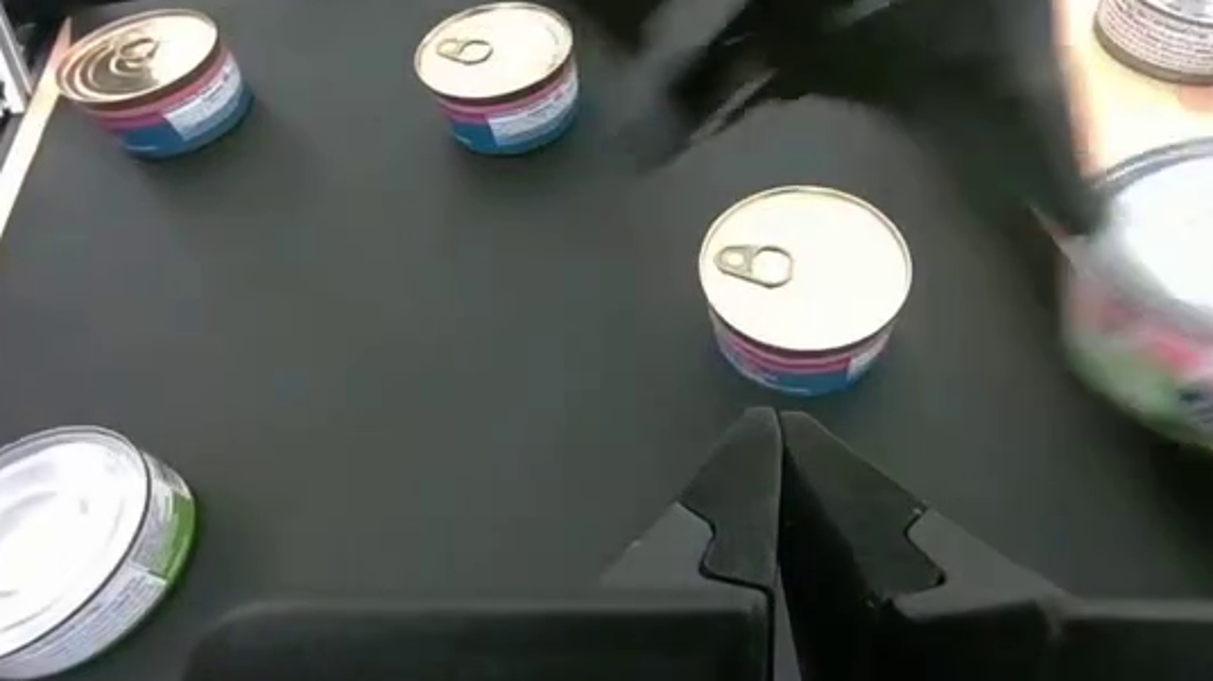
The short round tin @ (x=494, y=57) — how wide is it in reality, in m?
roughly 0.077 metres
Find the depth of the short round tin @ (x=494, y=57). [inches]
Its depth is about 15.6 inches.
